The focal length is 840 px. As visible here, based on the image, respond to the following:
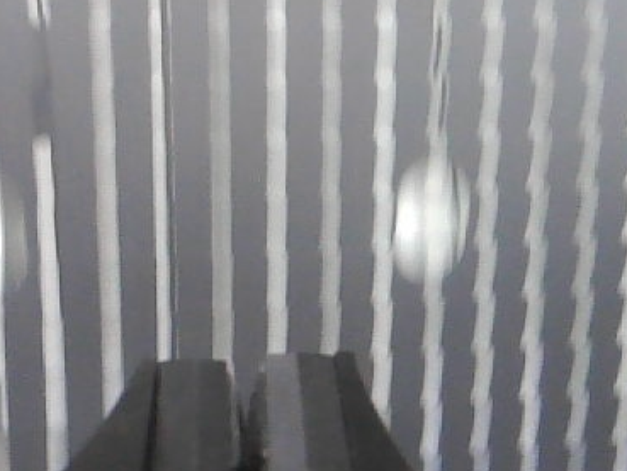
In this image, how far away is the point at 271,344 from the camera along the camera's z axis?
0.262 m

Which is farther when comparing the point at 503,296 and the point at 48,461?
the point at 503,296

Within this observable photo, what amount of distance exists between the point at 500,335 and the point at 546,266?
0.027 m

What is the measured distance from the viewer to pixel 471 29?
25.9 centimetres

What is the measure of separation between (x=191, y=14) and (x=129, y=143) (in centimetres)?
4.2

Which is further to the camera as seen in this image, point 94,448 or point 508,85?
point 508,85

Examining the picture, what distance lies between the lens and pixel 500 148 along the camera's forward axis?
0.877 ft

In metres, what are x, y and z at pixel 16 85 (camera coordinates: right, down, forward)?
(-0.085, -0.043, 0.233)

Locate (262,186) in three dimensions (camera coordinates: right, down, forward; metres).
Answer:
(-0.015, -0.015, 0.253)

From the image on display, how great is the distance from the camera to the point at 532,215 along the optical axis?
274 mm

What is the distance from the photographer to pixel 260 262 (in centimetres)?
25.7

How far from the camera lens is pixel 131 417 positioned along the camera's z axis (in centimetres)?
9.4

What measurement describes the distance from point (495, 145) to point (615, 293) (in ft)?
0.212

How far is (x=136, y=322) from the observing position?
25.0 cm

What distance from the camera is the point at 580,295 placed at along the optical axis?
11.07 inches

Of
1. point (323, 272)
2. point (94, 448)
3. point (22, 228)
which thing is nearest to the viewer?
point (94, 448)

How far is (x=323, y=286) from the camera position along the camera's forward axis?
26.2cm

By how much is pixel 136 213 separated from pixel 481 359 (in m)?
0.120

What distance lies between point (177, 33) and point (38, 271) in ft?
0.265

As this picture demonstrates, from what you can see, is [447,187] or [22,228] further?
[447,187]

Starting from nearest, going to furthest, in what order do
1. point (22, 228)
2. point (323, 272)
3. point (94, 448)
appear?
1. point (94, 448)
2. point (22, 228)
3. point (323, 272)

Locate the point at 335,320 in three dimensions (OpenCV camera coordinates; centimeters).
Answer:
(0.7, 2.7, 26.4)

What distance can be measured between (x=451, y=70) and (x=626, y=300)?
96 mm
